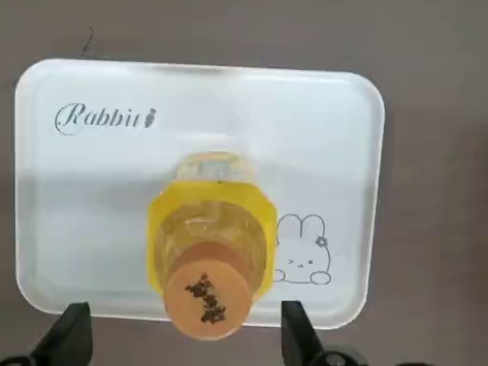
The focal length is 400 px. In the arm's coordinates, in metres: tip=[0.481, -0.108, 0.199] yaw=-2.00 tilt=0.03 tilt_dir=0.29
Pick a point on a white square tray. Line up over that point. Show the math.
White square tray: at (308, 127)
Spot straight below the gripper: (188, 310)
Offset right in the picture ≈ 0.088 m
Offset up in the picture ≈ 0.073 m
Picture right, in the arm's axes = (cos(yaw), sin(yaw)) = (cos(-2.00), sin(-2.00)) = (-0.416, -0.909)
Picture up, in the arm's axes = (-sin(yaw), cos(yaw)) = (0.909, -0.416)
Move = offset right × picture right + offset up × picture up = 0.088 × (-0.416, -0.909) + 0.073 × (0.909, -0.416) = (0.030, -0.110) m
New position = tip + move = (0.481, -0.108) + (0.030, -0.110) = (0.511, -0.218) m
Length of the move = √(0.030² + (-0.110)²) = 0.114 m
Lined up before moving (within 0.02 m)? 0.114 ≥ 0.02, so no
